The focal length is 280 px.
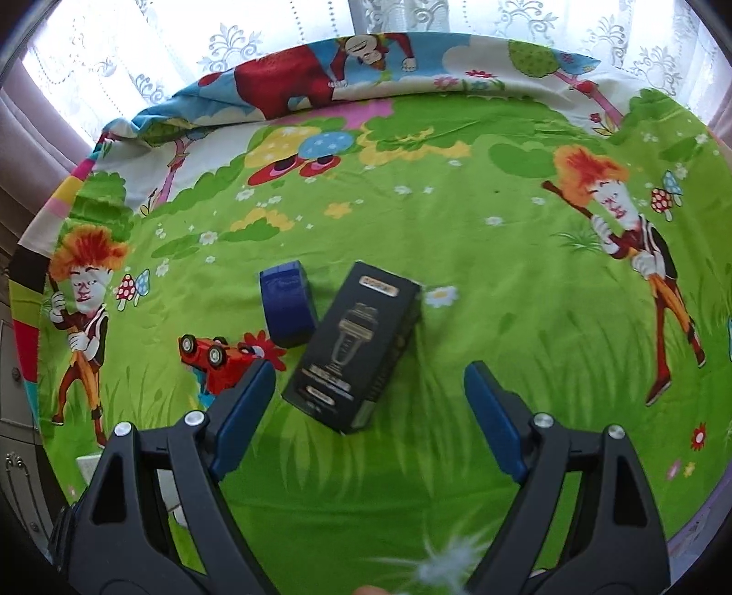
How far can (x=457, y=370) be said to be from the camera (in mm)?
156

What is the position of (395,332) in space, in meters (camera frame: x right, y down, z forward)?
(0.012, 0.022, 0.131)

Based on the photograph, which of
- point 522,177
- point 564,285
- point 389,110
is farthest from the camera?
point 389,110

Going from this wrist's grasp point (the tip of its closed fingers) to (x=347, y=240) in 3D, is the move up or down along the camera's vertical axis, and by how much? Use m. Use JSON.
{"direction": "up", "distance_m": 0.069}

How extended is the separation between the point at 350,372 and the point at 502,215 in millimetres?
160

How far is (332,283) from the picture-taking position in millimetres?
190

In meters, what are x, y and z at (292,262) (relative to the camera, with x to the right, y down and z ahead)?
(-0.049, -0.015, 0.174)

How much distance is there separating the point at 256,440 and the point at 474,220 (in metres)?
0.216

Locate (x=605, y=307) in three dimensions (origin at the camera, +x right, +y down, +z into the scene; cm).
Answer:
(17.2, 1.6, 15.3)

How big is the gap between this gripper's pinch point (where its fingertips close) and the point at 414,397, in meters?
0.044

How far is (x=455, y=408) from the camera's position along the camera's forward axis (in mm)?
147

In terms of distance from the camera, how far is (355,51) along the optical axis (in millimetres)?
268

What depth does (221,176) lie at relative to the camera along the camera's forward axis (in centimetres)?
26.3

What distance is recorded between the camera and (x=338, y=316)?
0.138 metres

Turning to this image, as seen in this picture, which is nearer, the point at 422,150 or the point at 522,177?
the point at 522,177

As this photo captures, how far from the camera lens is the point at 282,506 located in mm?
132

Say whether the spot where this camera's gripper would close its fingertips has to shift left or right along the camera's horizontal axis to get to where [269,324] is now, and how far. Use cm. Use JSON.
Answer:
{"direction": "left", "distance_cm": 6.0}

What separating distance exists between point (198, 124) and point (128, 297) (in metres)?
0.249

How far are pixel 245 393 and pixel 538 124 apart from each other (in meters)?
0.356

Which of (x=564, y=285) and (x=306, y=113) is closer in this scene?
(x=564, y=285)

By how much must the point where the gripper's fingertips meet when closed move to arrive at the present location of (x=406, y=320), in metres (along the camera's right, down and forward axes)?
(0.017, -0.019, 0.010)

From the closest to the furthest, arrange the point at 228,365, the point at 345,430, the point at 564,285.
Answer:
1. the point at 345,430
2. the point at 228,365
3. the point at 564,285

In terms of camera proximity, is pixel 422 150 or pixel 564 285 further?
pixel 422 150

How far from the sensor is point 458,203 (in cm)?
20.4

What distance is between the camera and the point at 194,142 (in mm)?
310

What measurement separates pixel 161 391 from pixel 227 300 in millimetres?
100

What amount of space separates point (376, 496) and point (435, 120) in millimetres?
324
